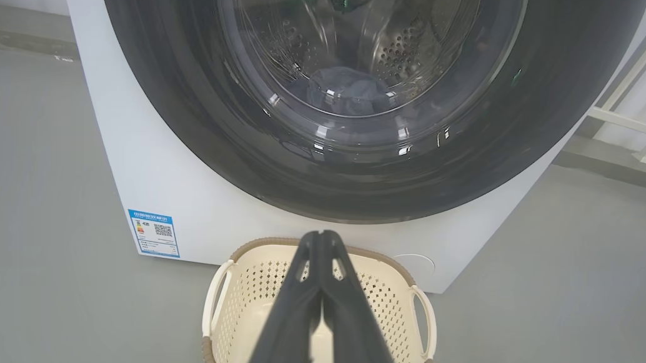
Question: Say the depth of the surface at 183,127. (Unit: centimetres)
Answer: 33.4 centimetres from the camera.

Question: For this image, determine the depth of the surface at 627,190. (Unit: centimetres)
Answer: That's 110.7 centimetres.

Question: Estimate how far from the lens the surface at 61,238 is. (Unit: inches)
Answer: 21.5 inches or so.

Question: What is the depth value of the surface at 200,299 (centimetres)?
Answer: Depth: 51.5 centimetres.

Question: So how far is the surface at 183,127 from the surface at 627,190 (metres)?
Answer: Roughly 1.530 metres.

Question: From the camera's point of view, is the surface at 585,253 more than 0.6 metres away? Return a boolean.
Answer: True

